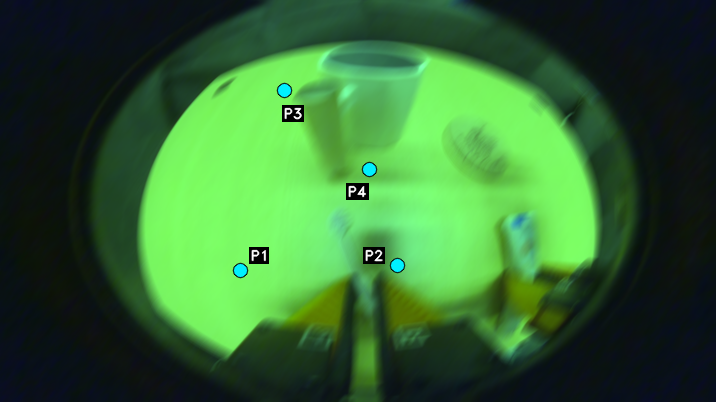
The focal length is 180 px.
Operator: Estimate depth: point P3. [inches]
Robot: 8.6
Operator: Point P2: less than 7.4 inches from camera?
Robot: Yes
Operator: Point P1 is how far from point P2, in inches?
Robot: 6.3
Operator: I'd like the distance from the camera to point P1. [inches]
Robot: 5.8
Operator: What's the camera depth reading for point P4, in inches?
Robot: 6.8
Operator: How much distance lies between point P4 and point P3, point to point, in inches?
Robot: 8.8
